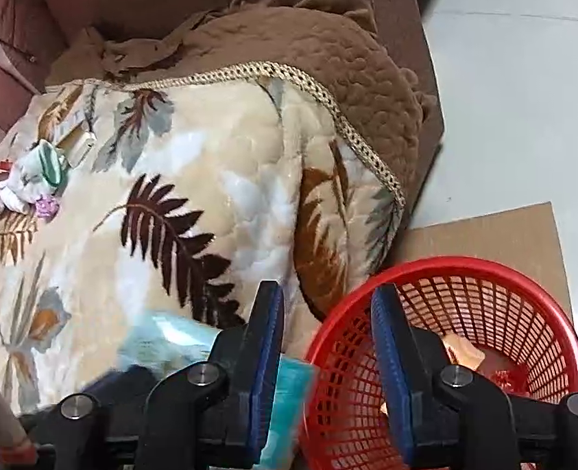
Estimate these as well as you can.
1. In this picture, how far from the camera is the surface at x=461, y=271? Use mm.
297 mm.
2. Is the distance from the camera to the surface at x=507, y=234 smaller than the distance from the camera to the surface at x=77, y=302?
No.
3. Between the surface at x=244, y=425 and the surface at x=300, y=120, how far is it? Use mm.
271 mm.
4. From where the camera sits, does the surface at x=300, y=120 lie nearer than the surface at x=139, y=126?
Yes.
